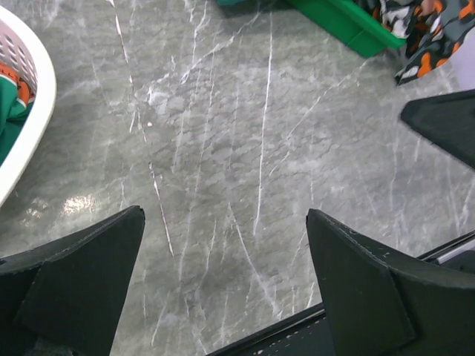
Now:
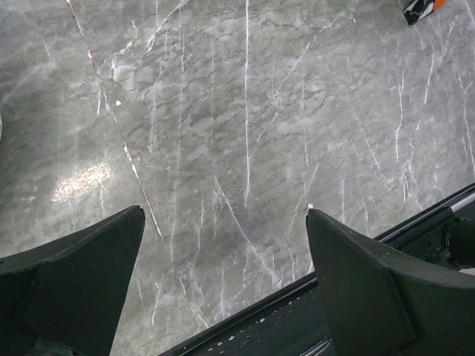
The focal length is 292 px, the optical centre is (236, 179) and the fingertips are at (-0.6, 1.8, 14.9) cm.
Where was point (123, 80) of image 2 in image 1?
[157, 105]
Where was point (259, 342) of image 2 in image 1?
out of view
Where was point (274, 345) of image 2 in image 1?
out of view
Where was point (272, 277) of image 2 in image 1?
[273, 308]
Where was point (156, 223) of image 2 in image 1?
[169, 240]
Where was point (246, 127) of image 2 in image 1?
[261, 161]
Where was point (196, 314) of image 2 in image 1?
[196, 338]
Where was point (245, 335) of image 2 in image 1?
out of view
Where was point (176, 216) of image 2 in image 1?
[188, 236]
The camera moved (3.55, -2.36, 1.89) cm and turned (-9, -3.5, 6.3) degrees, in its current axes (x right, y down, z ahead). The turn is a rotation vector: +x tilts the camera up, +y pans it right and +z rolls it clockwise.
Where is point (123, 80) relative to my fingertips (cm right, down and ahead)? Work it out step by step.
Match in image 1: (157, 105)
Lens distortion: small
Corrected for the turn = (157, 105) rotated by (9, 3.5, -6.3) degrees = (162, 64)
Shift in x = 162 - 123 = 39 px
Pixels from centre = 162 - 236 = -74 px
Depth = (focal length * move right - pixels from centre * move ahead) / shift = (292 * 3.55 - (-74) * 1.89) / 39 = (1036.6 - (-139.86)) / 39 = 1176.46 / 39 = 30.2 cm
Right of the camera = (x - centre x) * depth / focal length = (123 - 236) * 30.2 / 292 = -11.7 cm
Down from the camera = (y - centre y) * depth / focal length = (80 - 179) * 30.2 / 292 = -10.2 cm
From the fingertips = (right, down, depth) - fingertips = (-11.7, -10.2, 30.2) - (-0.6, 1.8, 14.9) = (-11.1, -12.0, 15.3) cm
Between the fingers? no
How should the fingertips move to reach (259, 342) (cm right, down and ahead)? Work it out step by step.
Match in image 1: out of view, so can't triangulate
Estimated depth ~ 31.9 cm
Right of the camera ~ 2.5 cm
Down from the camera ~ 18.0 cm
From the fingertips = (right, down, depth) - fingertips = (2.5, 18.0, 31.9) - (-0.6, 1.8, 14.9) = (3.1, 16.2, 17.0) cm
Between the fingers? no
